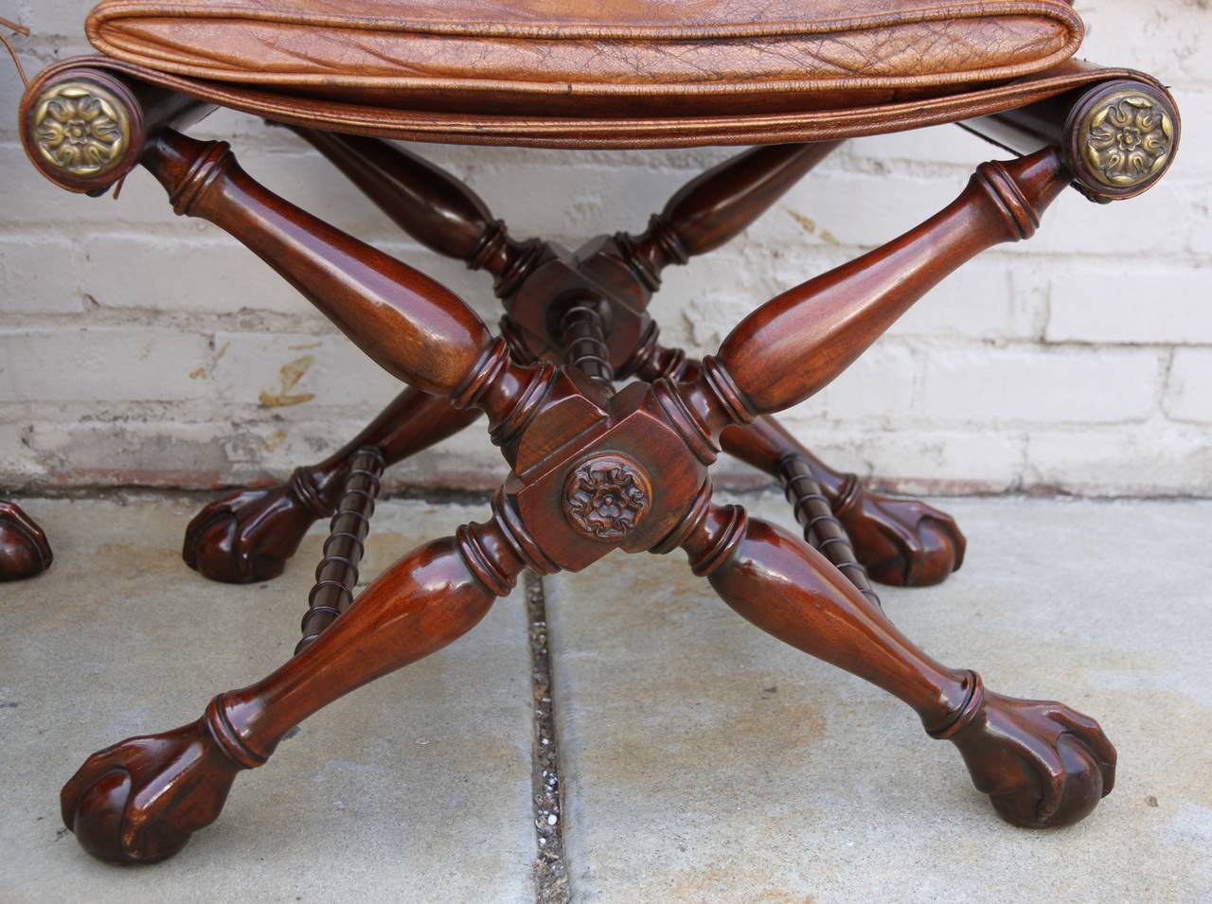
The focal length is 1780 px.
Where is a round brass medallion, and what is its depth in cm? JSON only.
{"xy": [1126, 138], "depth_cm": 88.3}
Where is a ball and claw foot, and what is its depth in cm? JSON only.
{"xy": [147, 794], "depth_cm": 91.7}
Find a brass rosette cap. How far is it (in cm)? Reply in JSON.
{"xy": [81, 129], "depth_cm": 83.0}
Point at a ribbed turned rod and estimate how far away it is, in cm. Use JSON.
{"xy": [343, 545], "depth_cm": 107.2}
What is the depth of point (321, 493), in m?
1.234
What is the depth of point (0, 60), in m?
1.293
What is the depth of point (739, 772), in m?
1.030
